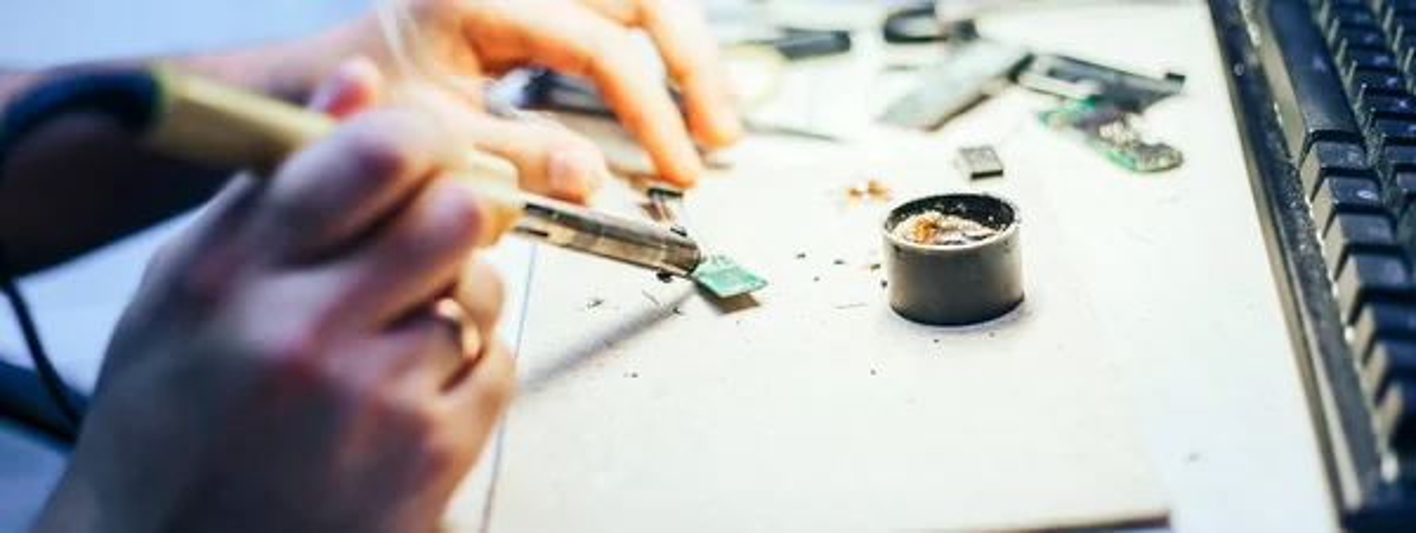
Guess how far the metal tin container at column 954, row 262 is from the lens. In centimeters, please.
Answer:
52.8 cm
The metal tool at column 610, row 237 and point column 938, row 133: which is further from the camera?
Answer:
point column 938, row 133
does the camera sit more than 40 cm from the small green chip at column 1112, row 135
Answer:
yes
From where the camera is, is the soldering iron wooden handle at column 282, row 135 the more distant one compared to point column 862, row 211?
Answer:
no
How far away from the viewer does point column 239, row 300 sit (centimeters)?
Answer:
41.9 cm
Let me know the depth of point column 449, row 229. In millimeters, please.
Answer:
429 mm
